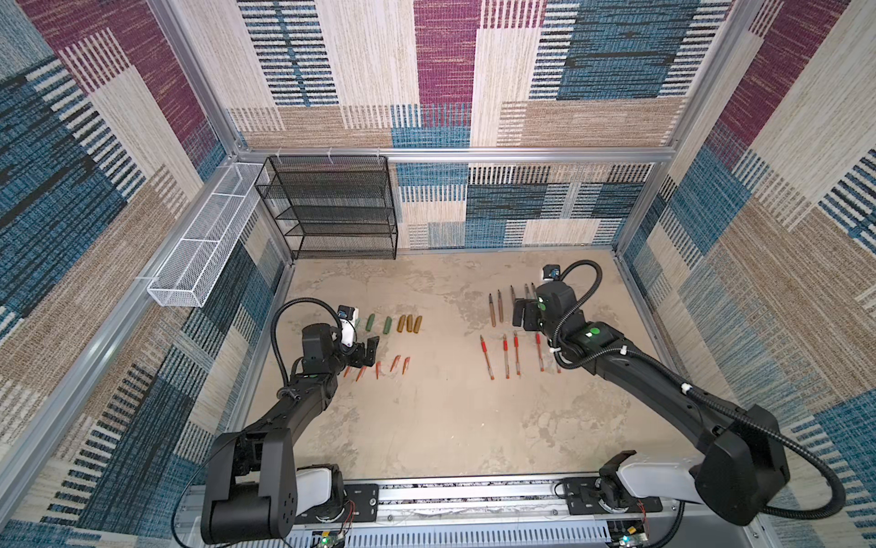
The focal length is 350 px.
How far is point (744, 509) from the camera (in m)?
0.410
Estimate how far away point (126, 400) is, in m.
0.624
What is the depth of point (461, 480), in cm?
78.7
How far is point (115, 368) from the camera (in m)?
0.604
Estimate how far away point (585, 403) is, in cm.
88.5
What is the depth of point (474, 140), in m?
0.955
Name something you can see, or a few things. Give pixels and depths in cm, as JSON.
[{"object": "white wire mesh basket", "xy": [187, 275], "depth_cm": 71.9}, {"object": "black wire mesh shelf", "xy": [327, 207], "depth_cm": 111.3}]
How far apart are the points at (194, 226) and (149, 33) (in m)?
0.377
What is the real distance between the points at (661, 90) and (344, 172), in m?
0.858
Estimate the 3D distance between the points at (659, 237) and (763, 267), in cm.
36.0
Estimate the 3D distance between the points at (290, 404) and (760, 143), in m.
1.020
